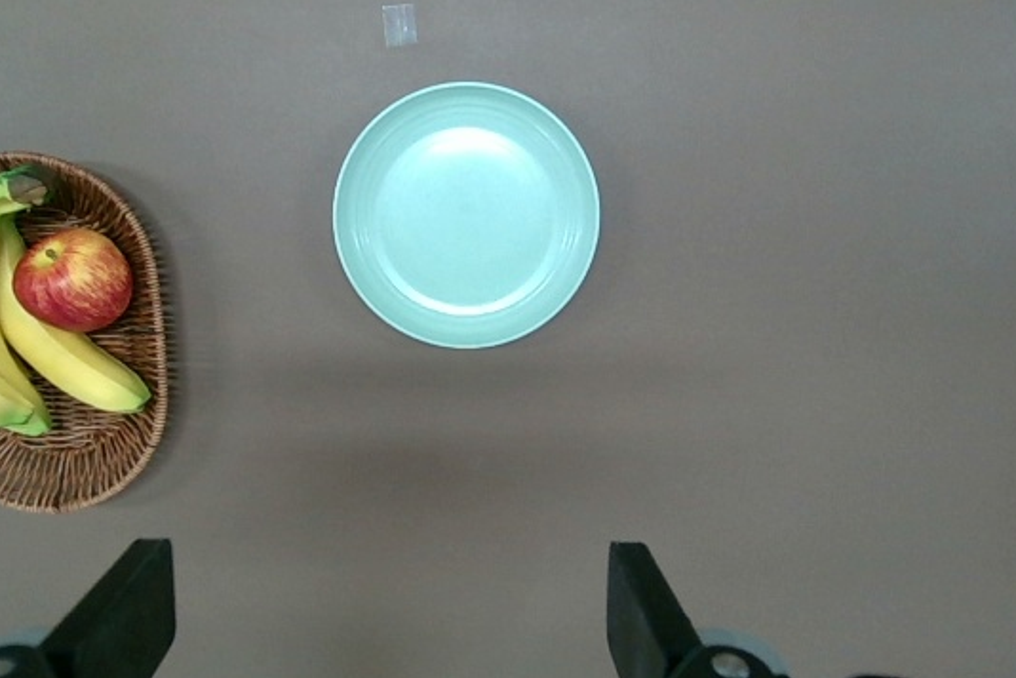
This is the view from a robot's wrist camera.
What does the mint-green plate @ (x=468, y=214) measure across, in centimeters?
19.9 cm
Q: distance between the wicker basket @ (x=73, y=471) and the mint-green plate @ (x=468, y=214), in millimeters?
377 mm
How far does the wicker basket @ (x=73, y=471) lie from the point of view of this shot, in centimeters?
58.8 cm
